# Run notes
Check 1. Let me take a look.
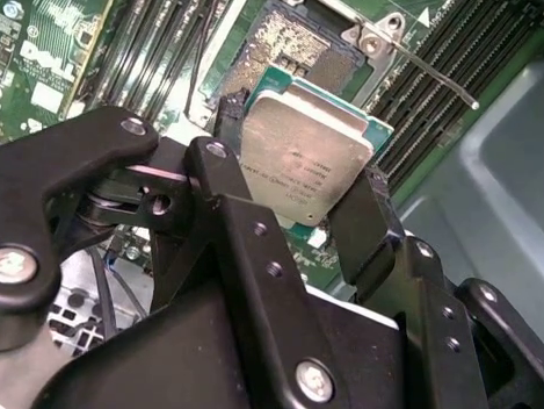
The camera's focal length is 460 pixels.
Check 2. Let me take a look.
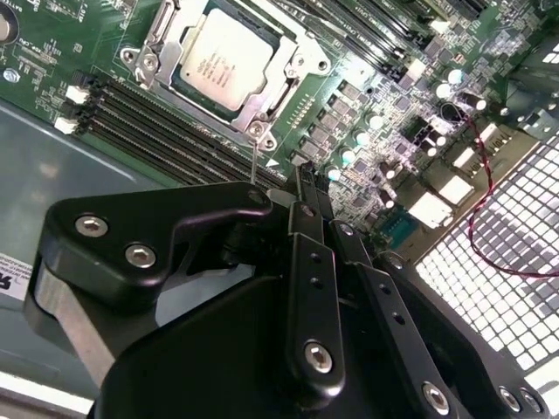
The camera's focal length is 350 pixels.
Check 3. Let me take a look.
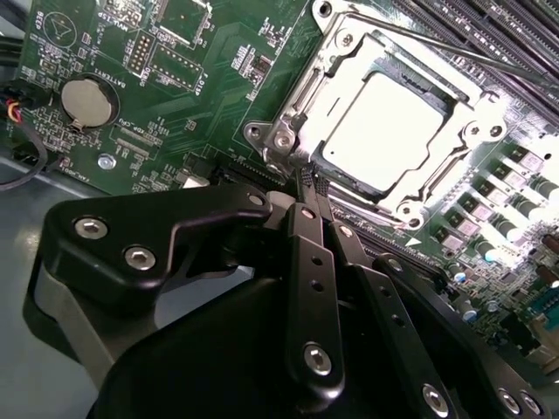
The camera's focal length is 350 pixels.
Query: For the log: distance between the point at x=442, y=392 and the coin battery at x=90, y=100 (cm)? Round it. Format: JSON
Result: {"result_cm": 15}
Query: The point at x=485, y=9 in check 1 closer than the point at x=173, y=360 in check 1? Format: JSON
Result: {"result": false}
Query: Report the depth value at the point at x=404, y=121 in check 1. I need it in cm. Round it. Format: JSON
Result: {"result_cm": 22}
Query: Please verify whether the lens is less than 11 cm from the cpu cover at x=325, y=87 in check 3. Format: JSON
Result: {"result": false}
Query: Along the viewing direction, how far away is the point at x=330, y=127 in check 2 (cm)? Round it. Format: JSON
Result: {"result_cm": 21}
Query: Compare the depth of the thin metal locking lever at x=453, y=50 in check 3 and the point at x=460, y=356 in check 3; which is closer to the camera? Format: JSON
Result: {"result": "point at x=460, y=356 in check 3"}
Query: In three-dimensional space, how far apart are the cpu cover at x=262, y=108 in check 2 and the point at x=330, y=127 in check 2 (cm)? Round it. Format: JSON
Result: {"result_cm": 4}
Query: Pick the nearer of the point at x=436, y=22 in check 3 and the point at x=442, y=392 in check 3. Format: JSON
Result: {"result": "point at x=442, y=392 in check 3"}
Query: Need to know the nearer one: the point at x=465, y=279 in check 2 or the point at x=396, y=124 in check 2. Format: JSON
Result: {"result": "point at x=465, y=279 in check 2"}
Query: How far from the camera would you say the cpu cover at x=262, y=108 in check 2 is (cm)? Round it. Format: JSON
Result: {"result_cm": 20}
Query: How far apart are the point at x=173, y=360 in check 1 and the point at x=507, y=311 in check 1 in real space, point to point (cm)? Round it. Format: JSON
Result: {"result_cm": 9}
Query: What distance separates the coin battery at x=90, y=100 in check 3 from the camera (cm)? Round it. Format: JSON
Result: {"result_cm": 14}
